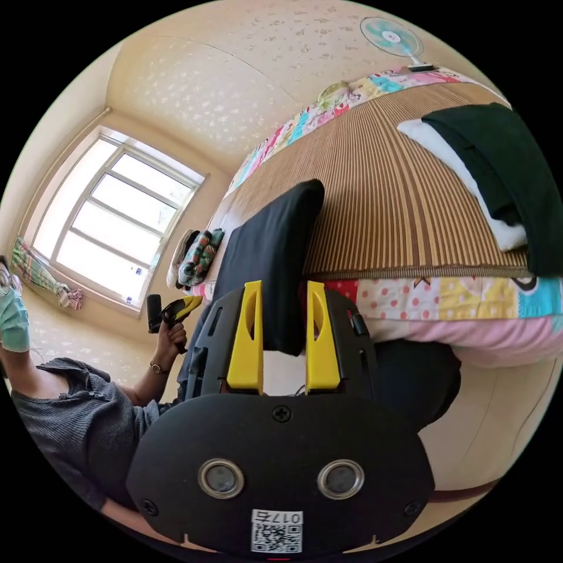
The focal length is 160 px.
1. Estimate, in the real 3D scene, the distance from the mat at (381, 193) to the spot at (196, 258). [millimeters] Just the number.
763
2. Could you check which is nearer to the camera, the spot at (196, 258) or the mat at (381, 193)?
mat
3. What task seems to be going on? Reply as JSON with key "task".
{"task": "folding clothes"}
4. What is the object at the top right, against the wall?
an electric fan
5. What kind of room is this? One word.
Bedroom
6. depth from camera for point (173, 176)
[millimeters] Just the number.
1609
